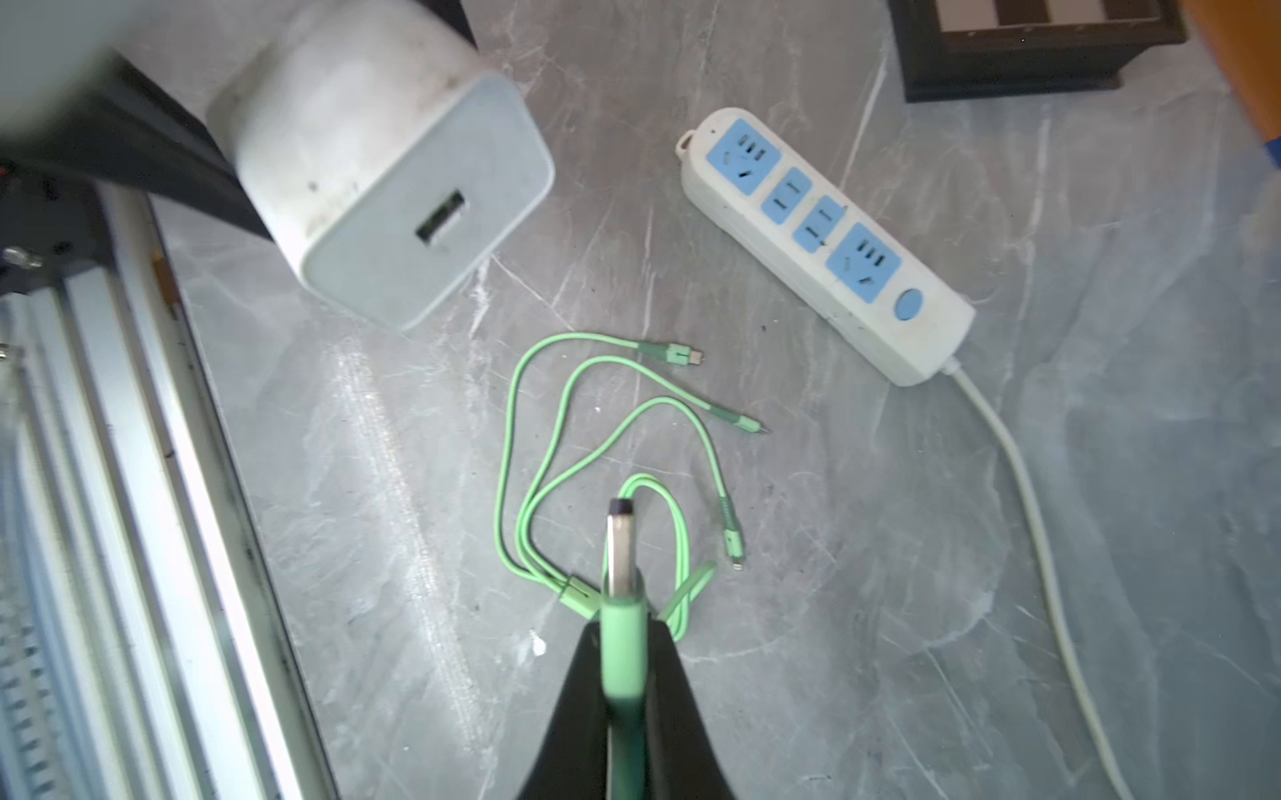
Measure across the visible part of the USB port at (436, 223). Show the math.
Physical span ≈ 1.2 cm
Edge pixels: (421, 239), (463, 197)
Span in the image = sqrt((463 - 421)^2 + (239 - 197)^2) = 59 px
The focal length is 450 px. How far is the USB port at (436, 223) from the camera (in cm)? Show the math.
Depth = focal length * physical span / span in the image = 450 * 1.2 / 59 = 9.2 cm
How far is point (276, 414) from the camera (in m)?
0.260
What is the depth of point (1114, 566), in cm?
27.4
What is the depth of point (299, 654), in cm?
24.6
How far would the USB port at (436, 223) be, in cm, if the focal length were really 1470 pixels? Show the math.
Depth = focal length * physical span / span in the image = 1470 * 1.2 / 59 = 29.9 cm
